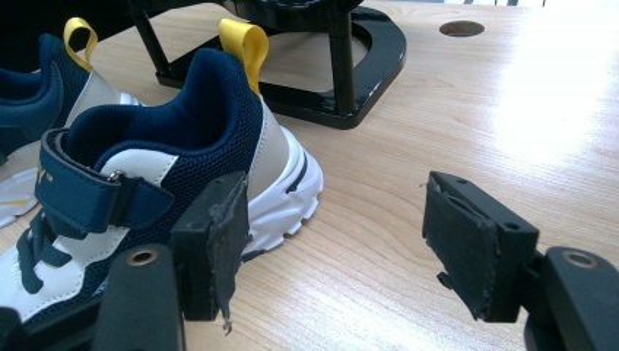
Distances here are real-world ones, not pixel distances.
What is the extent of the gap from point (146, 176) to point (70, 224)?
0.102 feet

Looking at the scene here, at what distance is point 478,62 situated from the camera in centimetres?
31.6

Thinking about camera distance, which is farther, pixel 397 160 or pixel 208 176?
pixel 397 160

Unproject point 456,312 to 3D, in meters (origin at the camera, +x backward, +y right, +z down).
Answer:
(-0.153, 0.072, 0.066)

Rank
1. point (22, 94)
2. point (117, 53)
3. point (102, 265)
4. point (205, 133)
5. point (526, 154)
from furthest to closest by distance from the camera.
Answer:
point (117, 53) > point (22, 94) > point (526, 154) > point (205, 133) > point (102, 265)

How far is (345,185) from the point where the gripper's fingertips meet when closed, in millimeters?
112

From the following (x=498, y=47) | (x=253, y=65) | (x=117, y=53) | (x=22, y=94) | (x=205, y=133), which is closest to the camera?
(x=253, y=65)

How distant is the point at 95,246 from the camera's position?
130mm

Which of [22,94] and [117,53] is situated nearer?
[22,94]

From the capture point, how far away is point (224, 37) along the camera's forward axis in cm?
15.9

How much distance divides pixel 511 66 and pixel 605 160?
0.13 metres

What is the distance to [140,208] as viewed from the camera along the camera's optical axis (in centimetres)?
13.1

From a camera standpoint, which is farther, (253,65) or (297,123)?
(297,123)

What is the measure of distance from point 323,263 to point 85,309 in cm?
13.4

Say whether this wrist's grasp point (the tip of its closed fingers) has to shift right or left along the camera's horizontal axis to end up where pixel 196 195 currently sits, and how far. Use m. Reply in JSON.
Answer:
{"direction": "left", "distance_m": 0.059}

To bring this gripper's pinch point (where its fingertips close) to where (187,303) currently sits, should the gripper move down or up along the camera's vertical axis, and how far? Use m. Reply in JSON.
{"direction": "down", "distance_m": 0.021}

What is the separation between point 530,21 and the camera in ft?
1.20

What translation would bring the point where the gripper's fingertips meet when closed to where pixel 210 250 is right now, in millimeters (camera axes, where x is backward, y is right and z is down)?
(42, -31, 8)

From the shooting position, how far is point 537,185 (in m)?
0.20

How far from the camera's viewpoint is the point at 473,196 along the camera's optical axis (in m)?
0.08

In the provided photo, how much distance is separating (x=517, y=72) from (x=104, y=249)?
34.8 cm

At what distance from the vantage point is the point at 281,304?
0.554 feet

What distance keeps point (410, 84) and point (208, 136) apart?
209 mm

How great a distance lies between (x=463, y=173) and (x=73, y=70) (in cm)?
28.8

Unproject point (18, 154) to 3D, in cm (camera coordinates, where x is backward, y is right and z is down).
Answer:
(-22.2, -20.4, -1.5)

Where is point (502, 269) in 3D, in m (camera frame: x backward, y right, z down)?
(-0.069, 0.043, 0.021)

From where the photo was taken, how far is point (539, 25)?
35.4 cm
